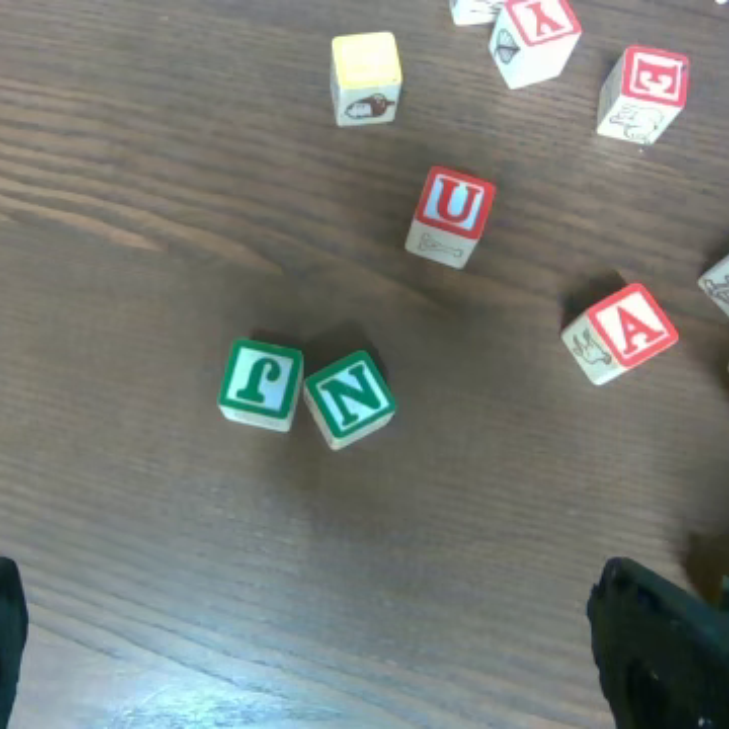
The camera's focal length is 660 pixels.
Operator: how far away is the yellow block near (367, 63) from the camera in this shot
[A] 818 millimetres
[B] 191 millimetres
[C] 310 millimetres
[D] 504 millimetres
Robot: C
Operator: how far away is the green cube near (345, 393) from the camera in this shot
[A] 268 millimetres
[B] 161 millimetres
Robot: A
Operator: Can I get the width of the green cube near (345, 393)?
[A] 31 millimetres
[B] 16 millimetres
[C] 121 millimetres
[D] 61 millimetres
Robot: A
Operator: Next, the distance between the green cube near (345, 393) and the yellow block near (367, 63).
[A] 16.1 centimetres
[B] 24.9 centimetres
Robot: A
